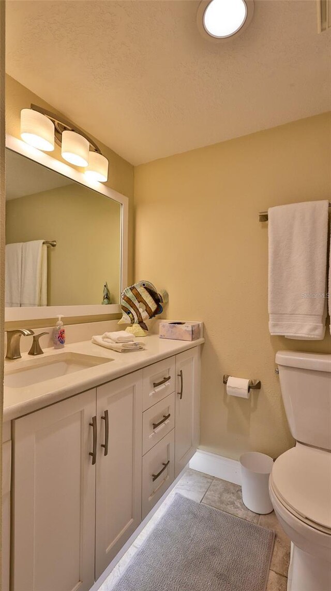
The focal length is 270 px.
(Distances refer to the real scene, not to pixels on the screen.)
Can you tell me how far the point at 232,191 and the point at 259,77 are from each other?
0.58 m

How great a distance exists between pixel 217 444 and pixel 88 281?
1.34 m

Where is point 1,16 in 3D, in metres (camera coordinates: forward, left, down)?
(0.40, 0.25, -0.42)

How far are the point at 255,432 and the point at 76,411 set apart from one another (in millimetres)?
1226

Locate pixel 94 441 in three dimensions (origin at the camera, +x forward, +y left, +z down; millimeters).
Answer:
(920, 244, 501)

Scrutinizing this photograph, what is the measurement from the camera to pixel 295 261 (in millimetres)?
1429

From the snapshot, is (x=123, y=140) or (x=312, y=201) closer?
(x=312, y=201)

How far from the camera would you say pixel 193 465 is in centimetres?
182

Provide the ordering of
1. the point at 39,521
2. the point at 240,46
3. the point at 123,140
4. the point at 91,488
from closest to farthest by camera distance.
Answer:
the point at 39,521 < the point at 91,488 < the point at 240,46 < the point at 123,140

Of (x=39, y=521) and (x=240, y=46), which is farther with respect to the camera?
(x=240, y=46)

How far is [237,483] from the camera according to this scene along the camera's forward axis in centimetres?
166

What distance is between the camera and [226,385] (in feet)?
5.55

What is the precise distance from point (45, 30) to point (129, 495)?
1.87 m

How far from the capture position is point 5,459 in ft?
2.21

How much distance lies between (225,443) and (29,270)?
1.57 m

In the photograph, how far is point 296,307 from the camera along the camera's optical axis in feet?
4.66

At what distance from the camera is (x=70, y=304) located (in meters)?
1.54

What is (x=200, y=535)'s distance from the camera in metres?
1.29

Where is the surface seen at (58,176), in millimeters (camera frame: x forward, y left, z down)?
(1457, 581, -647)

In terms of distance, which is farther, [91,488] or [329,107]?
[329,107]

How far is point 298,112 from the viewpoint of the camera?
1466 mm

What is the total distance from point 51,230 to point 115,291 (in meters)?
0.61

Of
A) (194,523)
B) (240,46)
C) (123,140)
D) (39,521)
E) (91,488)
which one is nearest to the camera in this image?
(39,521)
